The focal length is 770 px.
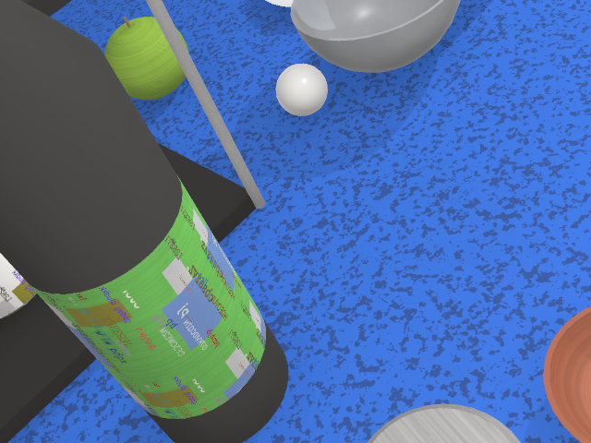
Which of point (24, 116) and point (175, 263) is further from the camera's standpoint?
point (175, 263)

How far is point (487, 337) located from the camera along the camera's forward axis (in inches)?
17.38

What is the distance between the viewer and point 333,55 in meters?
0.611

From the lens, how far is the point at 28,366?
0.530 metres

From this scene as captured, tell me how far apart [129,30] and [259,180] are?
0.206 metres

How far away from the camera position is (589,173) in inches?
19.67

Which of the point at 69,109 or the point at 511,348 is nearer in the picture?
the point at 69,109

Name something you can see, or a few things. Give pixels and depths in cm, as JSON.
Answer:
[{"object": "bowl", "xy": [368, 21], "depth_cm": 69.5}, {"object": "ball", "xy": [301, 89], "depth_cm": 61.2}]

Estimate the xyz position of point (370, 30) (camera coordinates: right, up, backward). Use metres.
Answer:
(0.068, 0.172, -0.690)

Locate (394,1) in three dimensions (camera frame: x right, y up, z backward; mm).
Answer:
(90, 199, -691)

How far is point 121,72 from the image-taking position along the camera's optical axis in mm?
696

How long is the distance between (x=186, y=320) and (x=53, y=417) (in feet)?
0.616

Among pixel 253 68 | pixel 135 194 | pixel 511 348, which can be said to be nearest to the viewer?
pixel 135 194

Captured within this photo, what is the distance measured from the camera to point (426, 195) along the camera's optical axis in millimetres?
535

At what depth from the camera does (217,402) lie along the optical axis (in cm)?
41.9

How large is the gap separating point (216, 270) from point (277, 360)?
9.1 centimetres

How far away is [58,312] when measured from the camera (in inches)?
14.47

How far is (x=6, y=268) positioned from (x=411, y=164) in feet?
0.987
